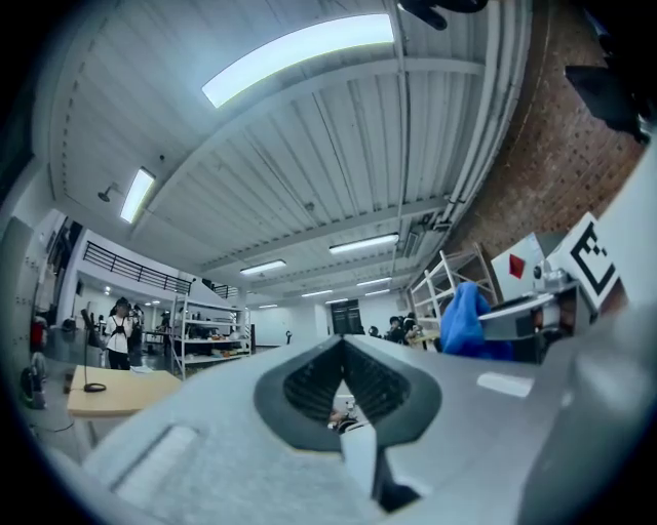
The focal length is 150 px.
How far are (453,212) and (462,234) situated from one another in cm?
54.6

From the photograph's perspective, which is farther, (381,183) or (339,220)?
(339,220)

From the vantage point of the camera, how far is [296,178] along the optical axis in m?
1.625

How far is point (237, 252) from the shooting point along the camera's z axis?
9.681 ft

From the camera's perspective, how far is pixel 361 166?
157.0 cm

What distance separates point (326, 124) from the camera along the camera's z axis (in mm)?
1106

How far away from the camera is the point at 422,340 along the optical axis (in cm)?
246.6

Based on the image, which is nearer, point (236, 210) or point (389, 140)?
point (389, 140)

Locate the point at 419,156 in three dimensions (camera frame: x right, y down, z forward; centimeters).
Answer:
(97.8, -119.1, 144.2)

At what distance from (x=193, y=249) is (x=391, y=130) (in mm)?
3865

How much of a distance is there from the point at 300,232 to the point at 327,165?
1326 mm

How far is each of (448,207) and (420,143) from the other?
37.23 inches

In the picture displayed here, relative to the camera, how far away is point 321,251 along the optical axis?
130.42 inches

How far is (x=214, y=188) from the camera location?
147.4 cm

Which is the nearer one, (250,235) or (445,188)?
(445,188)

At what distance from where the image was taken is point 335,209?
2207 mm

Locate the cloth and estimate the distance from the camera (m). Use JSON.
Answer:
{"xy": [464, 320], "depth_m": 0.124}

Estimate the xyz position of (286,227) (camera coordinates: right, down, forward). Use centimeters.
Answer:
(-77.7, -53.6, 243.7)
